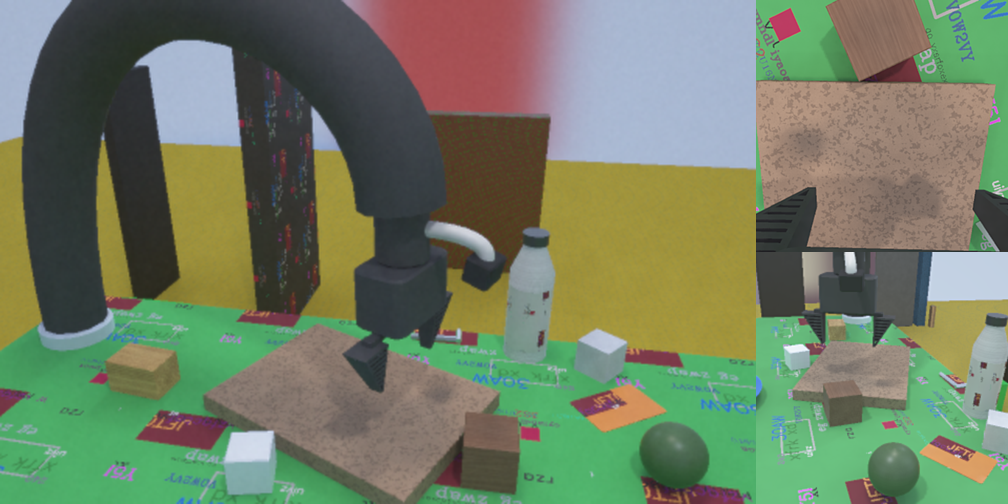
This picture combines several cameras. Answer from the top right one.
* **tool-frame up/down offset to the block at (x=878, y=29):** 89 millimetres up.
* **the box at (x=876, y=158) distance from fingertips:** 66 millimetres.
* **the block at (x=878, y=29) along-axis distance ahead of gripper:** 39 millimetres.
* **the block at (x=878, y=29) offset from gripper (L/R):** 8 millimetres to the left.
